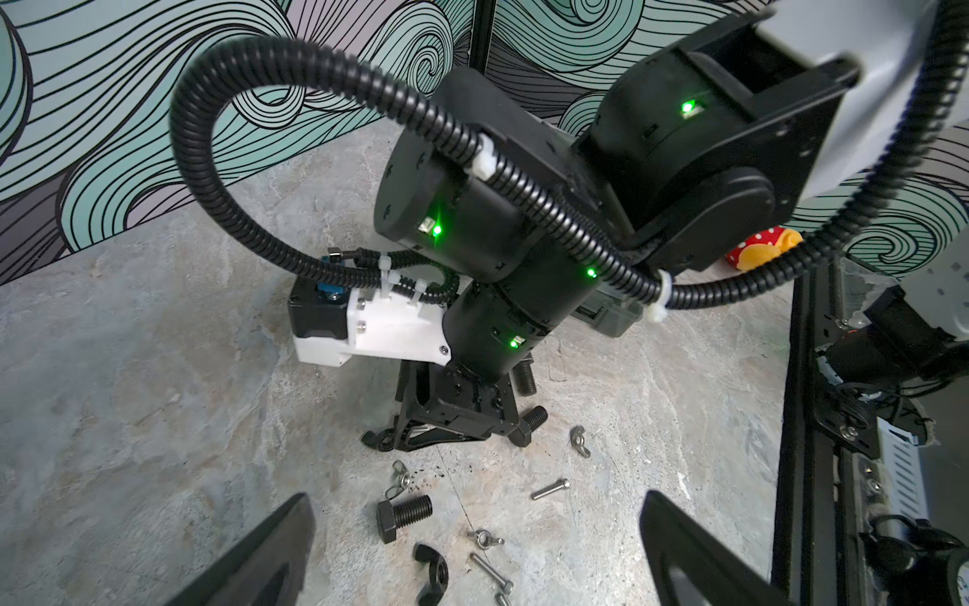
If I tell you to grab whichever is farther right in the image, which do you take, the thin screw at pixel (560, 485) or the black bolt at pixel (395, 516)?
the thin screw
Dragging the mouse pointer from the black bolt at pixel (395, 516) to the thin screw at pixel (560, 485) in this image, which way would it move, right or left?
right
